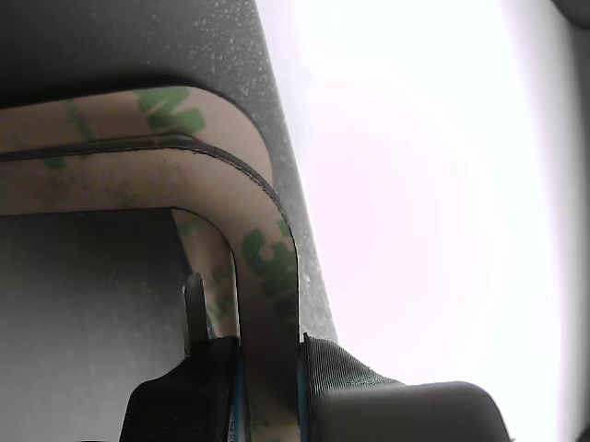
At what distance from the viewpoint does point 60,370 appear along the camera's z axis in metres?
0.183

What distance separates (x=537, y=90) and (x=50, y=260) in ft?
0.476

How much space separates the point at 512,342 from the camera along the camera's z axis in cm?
19.3

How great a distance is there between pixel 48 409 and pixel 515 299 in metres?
0.156

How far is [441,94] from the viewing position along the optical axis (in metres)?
0.159

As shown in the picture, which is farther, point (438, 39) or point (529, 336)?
point (529, 336)

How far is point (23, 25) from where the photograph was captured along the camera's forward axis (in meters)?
0.141

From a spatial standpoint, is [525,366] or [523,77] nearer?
[523,77]

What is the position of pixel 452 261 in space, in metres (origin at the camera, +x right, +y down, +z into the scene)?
(0.042, 0.007, 0.179)

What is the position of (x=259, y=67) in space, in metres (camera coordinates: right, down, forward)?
(-0.011, -0.041, 0.152)

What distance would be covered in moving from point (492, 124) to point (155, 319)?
109 mm

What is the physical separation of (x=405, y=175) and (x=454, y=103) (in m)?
0.024

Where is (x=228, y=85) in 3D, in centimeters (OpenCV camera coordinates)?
(-1.9, -3.7, 15.3)

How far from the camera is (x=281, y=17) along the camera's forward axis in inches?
5.83

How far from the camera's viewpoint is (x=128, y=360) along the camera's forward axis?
0.600 feet

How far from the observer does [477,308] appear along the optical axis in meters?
0.186

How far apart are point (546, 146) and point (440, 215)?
0.037 metres

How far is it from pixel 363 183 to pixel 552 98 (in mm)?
60

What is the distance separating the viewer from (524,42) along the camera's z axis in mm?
155

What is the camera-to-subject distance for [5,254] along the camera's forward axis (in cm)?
16.6
